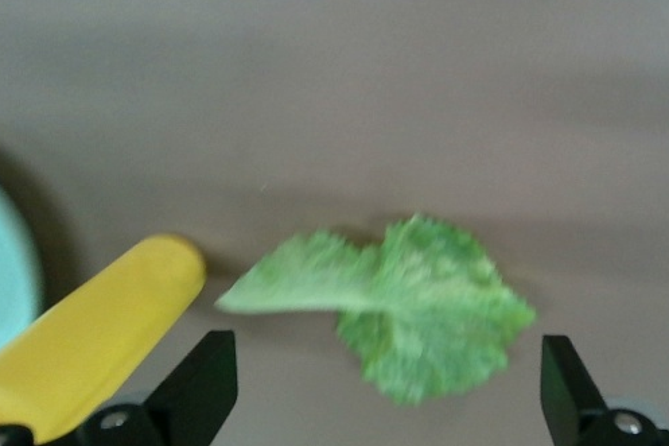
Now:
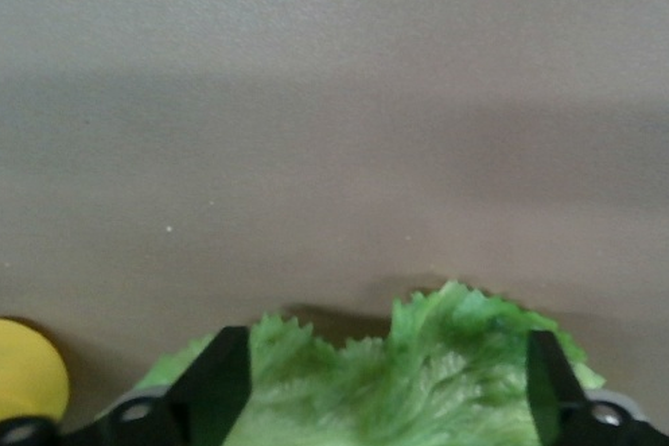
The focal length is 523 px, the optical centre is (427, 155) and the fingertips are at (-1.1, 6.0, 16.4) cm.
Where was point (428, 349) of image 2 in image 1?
[403, 250]
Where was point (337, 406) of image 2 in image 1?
[355, 279]
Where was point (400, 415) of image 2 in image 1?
[388, 284]
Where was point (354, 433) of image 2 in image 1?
[364, 293]
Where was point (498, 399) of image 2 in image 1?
[440, 277]
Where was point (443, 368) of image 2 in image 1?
[411, 260]
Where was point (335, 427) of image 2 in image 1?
[354, 290]
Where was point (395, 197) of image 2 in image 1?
[387, 169]
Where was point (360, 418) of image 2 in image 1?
[367, 285]
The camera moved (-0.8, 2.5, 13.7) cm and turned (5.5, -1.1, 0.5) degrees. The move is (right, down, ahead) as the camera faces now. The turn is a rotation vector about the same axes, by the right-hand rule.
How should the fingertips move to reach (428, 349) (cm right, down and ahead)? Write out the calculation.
In image 1: (403, 250)
Lens distortion: small
Corrected for the turn = (403, 250) rotated by (-5.5, 1.1, -0.5) degrees = (414, 303)
Shift in y = 303 - 349 = -46 px
Pixels from centre = 303 - 155 = 148 px
Depth = (focal length * move down - pixels from centre * move ahead) / shift = (523 * 2.5 - 148 * 13.7) / (-46) = (1307.5 - 2027.6) / (-46) = -720.1 / (-46) = 15.7 cm
Right of the camera = (x - centre x) * depth / focal length = (428 - 427) * 15.7 / 523 = 0.0 cm
Down from the camera = (y - centre y) * depth / focal length = (349 - 155) * 15.7 / 523 = 5.8 cm
Offset = (right, down, depth) - fingertips = (0.0, 5.8, 15.7) - (-1.1, 6.0, 16.4) = (1.1, -0.2, -0.7) cm
Between the fingers? yes
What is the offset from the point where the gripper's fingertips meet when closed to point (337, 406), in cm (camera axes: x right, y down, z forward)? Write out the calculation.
In image 1: (355, 279)
Lens distortion: small
Corrected for the turn = (355, 279) rotated by (-5.5, 1.1, -0.5) degrees = (365, 334)
Shift in y = 334 - 406 = -72 px
Pixels from centre = 334 - 155 = 179 px
Depth = (focal length * move down - pixels from centre * move ahead) / shift = (523 * 2.5 - 179 * 13.7) / (-72) = (1307.5 - 2452.3) / (-72) = -1144.8 / (-72) = 15.9 cm
Right of the camera = (x - centre x) * depth / focal length = (337 - 427) * 15.9 / 523 = -2.7 cm
Down from the camera = (y - centre y) * depth / focal length = (406 - 155) * 15.9 / 523 = 7.6 cm
Offset = (right, down, depth) - fingertips = (-2.7, 7.6, 15.9) - (-1.1, 6.0, 16.4) = (-1.6, 1.6, -0.5) cm
Between the fingers? maybe
